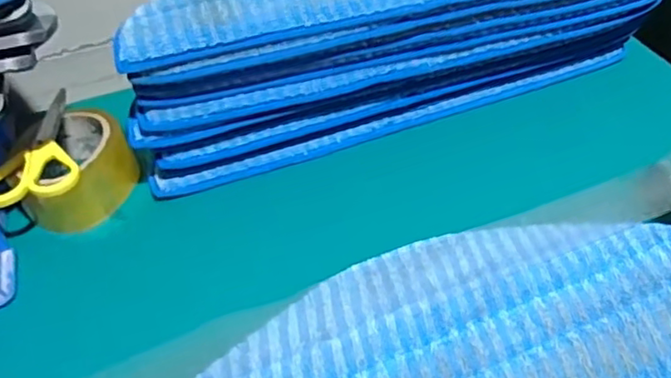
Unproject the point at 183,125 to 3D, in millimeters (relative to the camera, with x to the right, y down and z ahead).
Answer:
(-129, -56, 535)

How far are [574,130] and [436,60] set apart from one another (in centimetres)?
27.0

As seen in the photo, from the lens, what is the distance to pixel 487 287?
1.391 ft

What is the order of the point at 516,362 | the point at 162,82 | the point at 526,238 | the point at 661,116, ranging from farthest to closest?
1. the point at 661,116
2. the point at 162,82
3. the point at 526,238
4. the point at 516,362

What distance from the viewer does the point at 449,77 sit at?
23.21 inches

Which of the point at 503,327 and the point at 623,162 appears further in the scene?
the point at 623,162

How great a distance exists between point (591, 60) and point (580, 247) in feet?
0.95

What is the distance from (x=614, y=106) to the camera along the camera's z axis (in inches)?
27.33

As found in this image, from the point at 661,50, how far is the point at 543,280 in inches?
20.77

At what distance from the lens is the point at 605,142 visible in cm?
71.3

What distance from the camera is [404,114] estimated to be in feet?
1.99

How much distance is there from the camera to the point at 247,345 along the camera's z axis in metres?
0.42

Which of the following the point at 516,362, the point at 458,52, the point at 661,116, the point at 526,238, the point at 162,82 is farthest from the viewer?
the point at 661,116

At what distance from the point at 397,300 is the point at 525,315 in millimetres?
88

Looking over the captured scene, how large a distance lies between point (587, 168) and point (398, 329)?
0.44 meters

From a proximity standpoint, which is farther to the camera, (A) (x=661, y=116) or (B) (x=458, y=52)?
(A) (x=661, y=116)

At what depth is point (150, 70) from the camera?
1.648ft

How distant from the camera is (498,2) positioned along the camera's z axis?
0.54 meters

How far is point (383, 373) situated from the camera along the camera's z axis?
38.8cm

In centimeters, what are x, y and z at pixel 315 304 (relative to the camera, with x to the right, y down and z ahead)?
(-1.2, 8.0, 43.3)

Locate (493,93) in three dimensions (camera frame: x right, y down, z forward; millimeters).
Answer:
(169, -101, 628)

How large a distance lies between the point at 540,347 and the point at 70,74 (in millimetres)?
543

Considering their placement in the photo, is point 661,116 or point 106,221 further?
point 661,116
